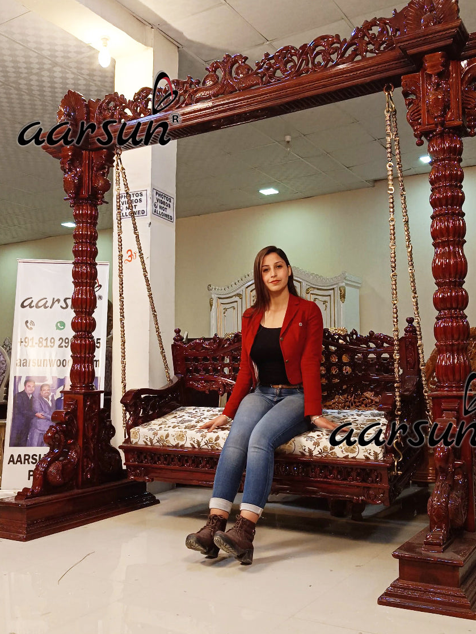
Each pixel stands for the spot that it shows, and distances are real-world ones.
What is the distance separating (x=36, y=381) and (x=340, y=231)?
5139 mm

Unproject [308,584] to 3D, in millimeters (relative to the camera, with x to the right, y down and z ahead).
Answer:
(279, 1050, 2433)

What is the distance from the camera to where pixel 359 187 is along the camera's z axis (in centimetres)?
818

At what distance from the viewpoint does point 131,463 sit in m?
3.64

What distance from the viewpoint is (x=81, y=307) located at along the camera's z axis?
370 cm

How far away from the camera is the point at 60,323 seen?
14.6ft

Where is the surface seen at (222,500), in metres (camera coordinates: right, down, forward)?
(-0.07, 0.83, 2.80)

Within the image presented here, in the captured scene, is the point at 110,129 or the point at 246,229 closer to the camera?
the point at 110,129

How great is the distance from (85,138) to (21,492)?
2074 mm

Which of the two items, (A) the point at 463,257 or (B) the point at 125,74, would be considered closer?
(A) the point at 463,257

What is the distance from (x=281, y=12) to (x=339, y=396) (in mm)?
2730

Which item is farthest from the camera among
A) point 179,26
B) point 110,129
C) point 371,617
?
point 179,26

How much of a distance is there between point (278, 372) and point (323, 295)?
4.46 metres

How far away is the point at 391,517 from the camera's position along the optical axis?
12.1 ft

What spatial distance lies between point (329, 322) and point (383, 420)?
438 centimetres

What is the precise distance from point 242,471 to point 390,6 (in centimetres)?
342

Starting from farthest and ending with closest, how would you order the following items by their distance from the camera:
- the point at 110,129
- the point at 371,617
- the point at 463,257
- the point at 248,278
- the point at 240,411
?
the point at 248,278, the point at 110,129, the point at 240,411, the point at 463,257, the point at 371,617

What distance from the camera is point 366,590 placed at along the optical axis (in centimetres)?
236

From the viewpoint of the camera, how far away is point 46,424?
14.2ft

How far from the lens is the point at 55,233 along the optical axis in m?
10.7

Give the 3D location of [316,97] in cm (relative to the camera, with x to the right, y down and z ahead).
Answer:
(39, -109, 304)

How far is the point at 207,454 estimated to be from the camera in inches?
132

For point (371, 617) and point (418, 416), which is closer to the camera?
point (371, 617)
